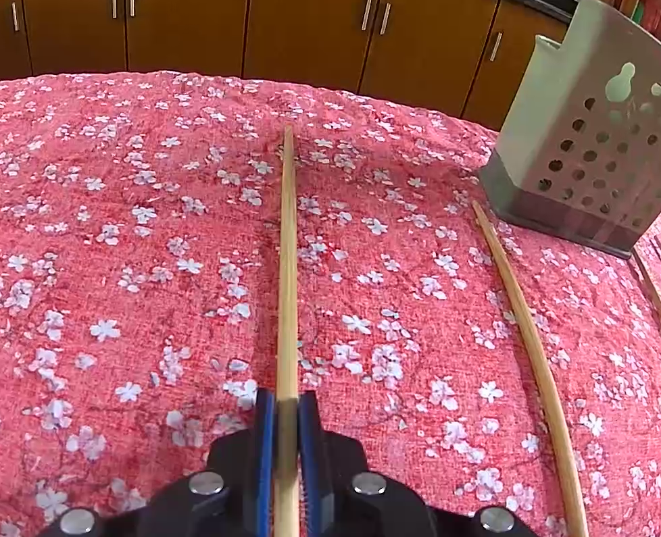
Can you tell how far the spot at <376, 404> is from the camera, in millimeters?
133mm
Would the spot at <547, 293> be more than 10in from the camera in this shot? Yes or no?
no
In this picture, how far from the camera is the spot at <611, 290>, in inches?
8.5in
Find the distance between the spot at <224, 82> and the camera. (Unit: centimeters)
28.6cm
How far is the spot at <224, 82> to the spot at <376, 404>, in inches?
10.2in
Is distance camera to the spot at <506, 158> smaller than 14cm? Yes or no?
no
